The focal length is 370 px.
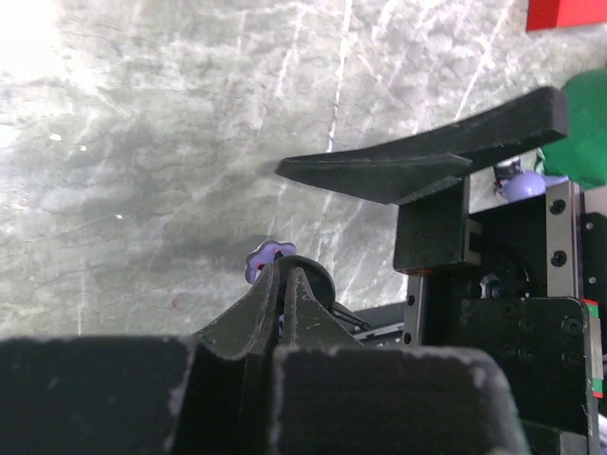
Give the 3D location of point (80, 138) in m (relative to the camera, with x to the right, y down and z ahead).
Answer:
(-0.101, -0.041, 0.167)

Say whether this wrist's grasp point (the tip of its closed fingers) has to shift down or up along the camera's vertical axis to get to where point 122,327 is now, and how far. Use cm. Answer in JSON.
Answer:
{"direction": "down", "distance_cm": 3.6}

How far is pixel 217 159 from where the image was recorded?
0.668 ft

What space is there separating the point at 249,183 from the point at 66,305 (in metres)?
0.11

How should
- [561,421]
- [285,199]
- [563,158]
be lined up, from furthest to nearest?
[563,158] > [285,199] > [561,421]

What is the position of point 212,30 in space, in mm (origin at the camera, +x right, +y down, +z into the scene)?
(-45, -99, 184)

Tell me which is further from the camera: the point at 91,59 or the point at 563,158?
the point at 563,158

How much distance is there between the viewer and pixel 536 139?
0.438 ft

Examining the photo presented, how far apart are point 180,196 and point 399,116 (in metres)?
0.16

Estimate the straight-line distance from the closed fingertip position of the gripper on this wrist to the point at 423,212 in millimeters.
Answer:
86

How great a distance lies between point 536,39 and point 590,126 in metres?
0.09

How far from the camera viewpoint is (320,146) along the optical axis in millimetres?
237

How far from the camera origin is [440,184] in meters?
0.17

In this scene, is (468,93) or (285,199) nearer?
(285,199)

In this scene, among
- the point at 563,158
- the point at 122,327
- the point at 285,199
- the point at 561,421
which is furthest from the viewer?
the point at 563,158

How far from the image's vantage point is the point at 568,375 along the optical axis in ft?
0.38

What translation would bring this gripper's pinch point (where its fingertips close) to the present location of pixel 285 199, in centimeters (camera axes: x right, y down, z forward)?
(-0.5, -3.7, 8.4)

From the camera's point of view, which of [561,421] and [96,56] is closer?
[561,421]

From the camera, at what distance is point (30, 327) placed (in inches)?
6.98

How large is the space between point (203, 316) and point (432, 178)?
15.3 cm

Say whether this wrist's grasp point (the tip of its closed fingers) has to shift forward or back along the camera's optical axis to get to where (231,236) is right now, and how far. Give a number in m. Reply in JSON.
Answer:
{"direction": "forward", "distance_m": 0.072}

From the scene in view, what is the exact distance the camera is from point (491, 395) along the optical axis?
31 mm

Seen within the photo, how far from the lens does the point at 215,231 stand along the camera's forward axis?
215 mm

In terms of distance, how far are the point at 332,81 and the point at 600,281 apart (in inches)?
6.75

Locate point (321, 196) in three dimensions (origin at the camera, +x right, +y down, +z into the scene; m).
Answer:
(0.013, -0.022, 0.248)

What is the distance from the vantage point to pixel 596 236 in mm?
129

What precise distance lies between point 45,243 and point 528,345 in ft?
0.68
